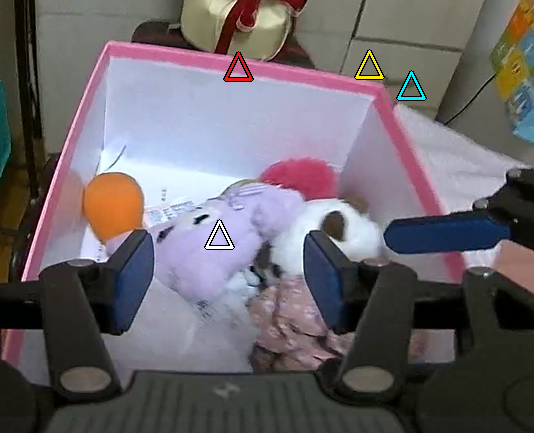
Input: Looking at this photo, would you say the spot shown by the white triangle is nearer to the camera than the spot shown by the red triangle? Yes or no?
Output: yes
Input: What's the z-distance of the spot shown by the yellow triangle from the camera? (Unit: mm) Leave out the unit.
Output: 1118
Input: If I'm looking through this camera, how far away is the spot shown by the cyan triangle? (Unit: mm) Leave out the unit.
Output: 1198
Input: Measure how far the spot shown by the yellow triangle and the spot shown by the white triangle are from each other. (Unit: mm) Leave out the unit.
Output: 990
